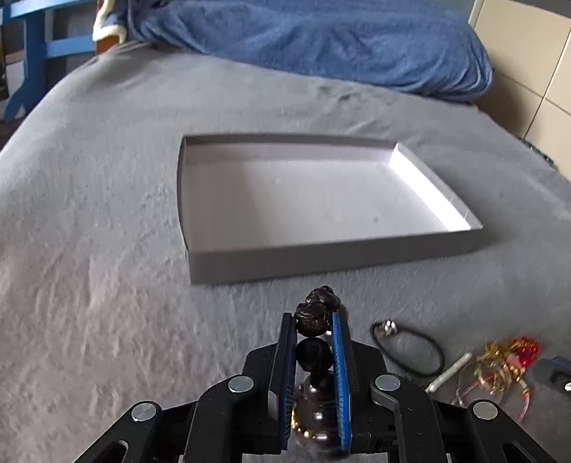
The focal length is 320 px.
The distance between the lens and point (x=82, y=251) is 23.2 cm.
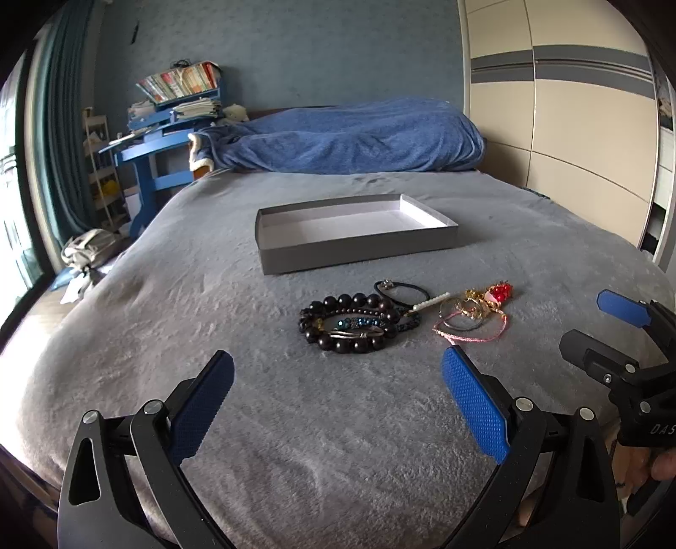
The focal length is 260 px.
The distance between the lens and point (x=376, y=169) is 105.3 cm.
